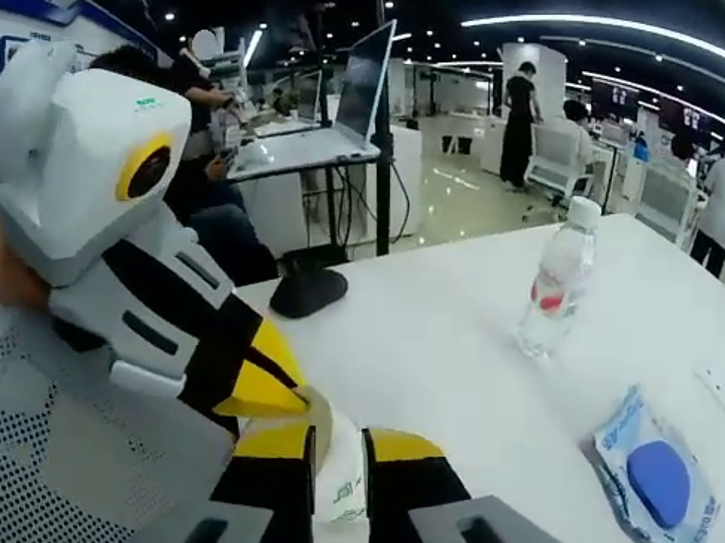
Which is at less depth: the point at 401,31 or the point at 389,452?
The point at 389,452
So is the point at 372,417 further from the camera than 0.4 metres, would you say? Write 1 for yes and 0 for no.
0
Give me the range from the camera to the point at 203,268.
Roughly 0.141 metres
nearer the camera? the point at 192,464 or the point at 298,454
The point at 298,454
